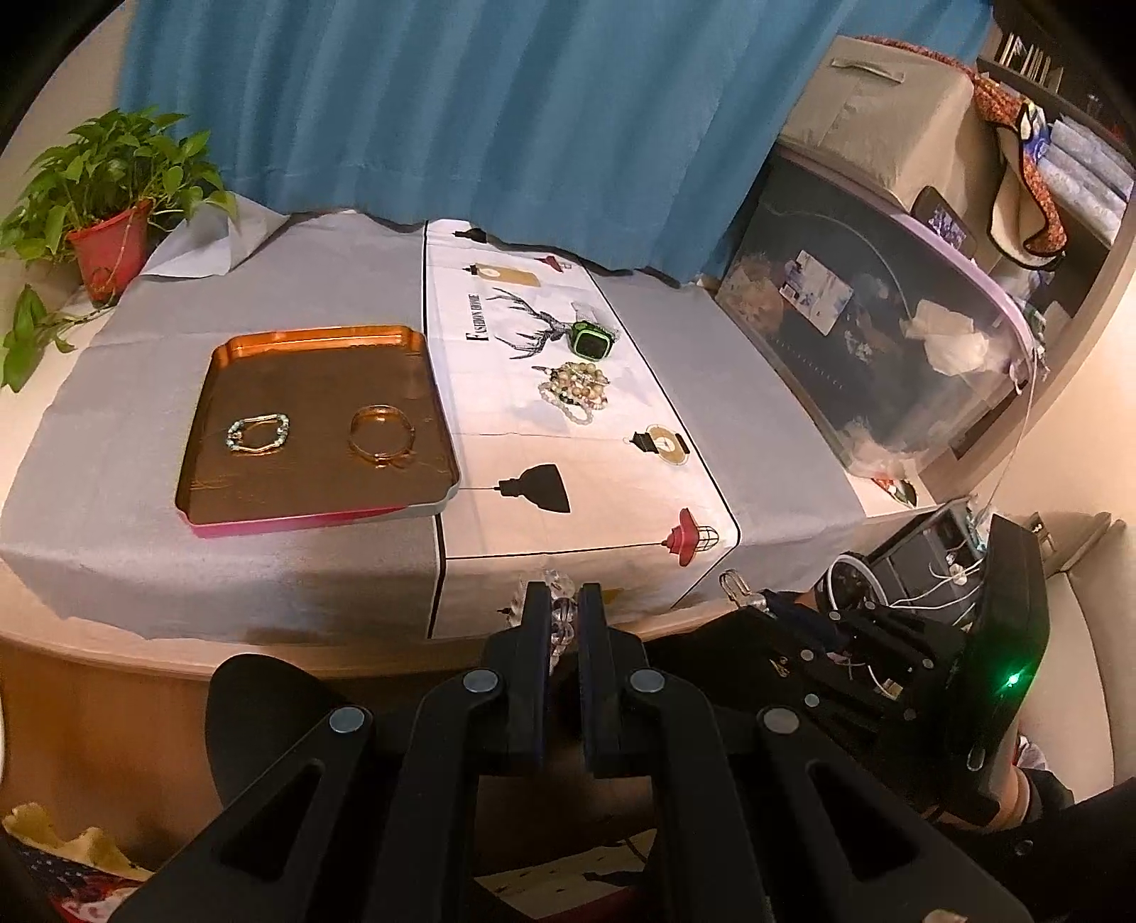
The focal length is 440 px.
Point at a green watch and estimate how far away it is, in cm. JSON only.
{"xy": [593, 340], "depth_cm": 56.3}
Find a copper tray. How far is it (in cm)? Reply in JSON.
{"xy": [306, 384], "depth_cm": 38.8}
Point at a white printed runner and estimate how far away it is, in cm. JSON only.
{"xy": [512, 441], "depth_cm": 43.6}
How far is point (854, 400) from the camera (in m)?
0.65
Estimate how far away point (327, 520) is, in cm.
30.4
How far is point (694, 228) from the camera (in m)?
0.79
